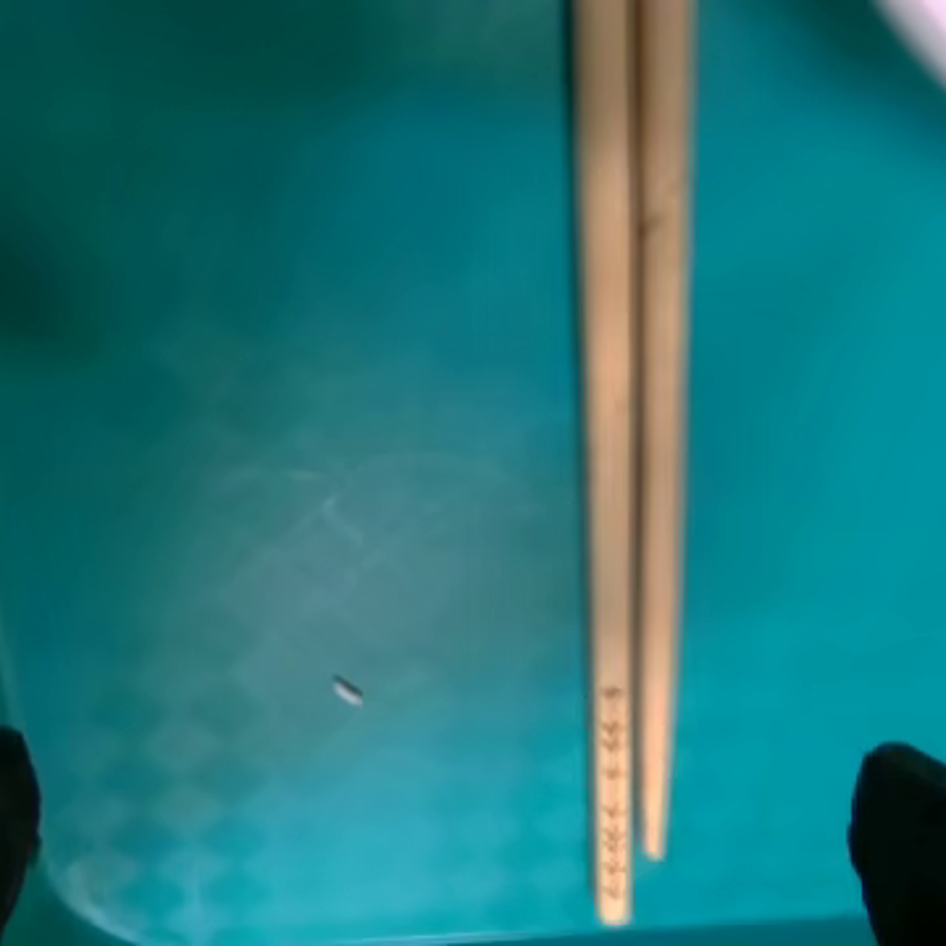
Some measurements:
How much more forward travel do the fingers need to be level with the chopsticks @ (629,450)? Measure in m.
approx. 0.058 metres

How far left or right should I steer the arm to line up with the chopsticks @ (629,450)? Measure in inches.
1.2 inches to the right

